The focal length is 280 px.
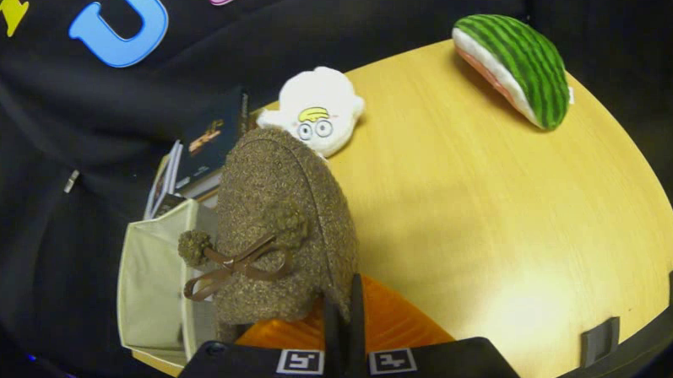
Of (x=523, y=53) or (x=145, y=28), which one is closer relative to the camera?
(x=523, y=53)

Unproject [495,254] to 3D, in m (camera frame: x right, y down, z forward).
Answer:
(0.199, 0.100, 0.302)

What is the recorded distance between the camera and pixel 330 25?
0.610 metres

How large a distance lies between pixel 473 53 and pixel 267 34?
1.729 feet

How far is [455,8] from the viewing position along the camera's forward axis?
0.580m

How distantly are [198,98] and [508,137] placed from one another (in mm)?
816

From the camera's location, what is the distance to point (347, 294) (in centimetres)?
11.8

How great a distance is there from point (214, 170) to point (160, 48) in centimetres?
50.7

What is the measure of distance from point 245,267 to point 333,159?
40.2cm

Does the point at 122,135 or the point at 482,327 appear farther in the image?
the point at 122,135

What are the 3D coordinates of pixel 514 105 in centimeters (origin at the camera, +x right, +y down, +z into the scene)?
(27.3, -14.1, 34.3)

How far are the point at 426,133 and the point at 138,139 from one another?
94.3cm

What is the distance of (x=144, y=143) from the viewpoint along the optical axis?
0.819 meters

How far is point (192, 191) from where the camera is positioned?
46.9 cm

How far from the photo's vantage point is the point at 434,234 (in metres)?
0.353

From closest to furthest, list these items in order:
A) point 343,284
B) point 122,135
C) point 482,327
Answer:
1. point 343,284
2. point 482,327
3. point 122,135

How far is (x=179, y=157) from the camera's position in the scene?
1.715 feet

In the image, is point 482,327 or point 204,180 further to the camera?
point 204,180

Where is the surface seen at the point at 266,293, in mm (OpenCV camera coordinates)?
(-30, 52, 109)

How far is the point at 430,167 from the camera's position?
0.412m

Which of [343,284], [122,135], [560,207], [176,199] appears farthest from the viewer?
[122,135]

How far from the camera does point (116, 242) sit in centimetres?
86.5

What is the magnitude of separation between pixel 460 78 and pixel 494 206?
13.03 inches
